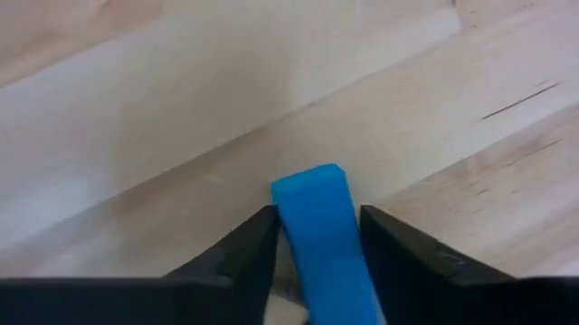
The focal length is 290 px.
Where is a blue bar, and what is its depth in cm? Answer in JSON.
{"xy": [324, 239], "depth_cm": 8.8}
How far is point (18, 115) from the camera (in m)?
0.08
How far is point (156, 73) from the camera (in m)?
0.08
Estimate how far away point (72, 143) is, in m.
0.09
